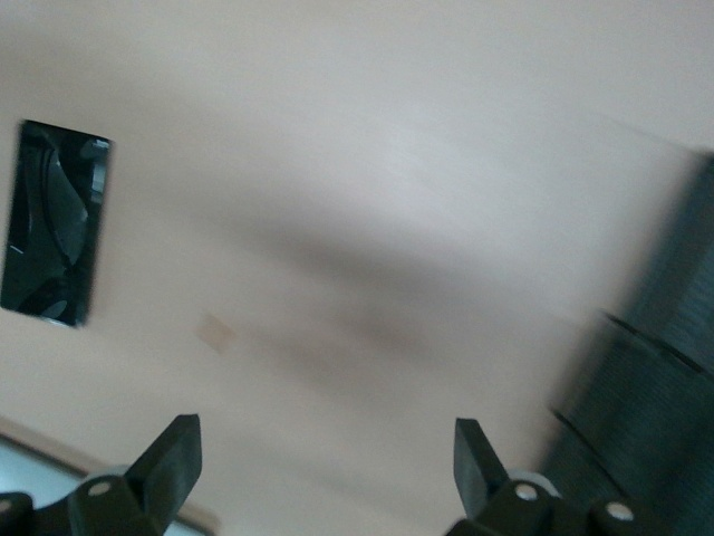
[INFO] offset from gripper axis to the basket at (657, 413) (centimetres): 17.6 right / 2.8 down
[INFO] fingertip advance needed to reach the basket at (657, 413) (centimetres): 6.8
